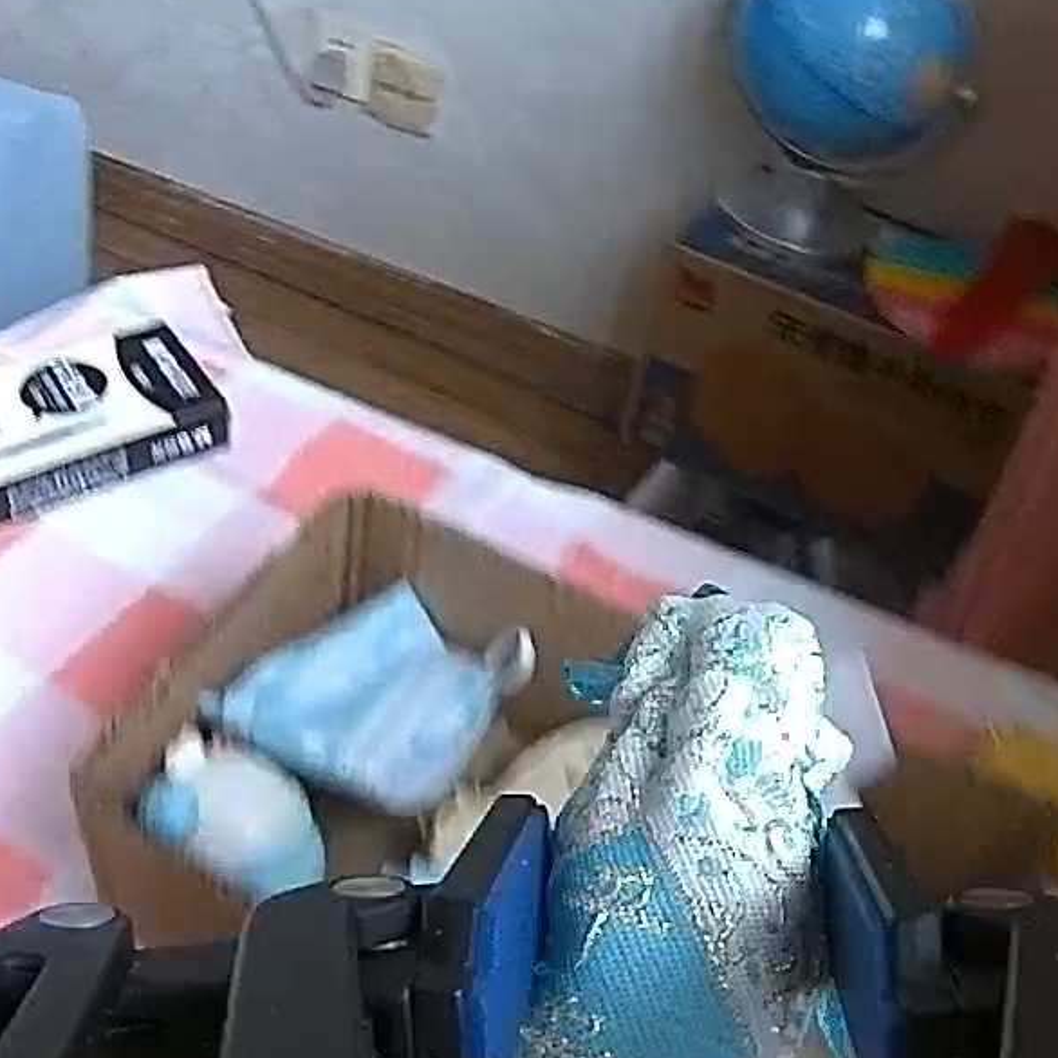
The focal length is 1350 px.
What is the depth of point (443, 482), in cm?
50.3
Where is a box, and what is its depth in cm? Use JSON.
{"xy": [779, 381], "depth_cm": 110.4}
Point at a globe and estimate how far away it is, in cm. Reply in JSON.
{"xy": [847, 38], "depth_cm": 97.3}
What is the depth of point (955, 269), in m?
1.127
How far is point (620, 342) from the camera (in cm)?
143.4
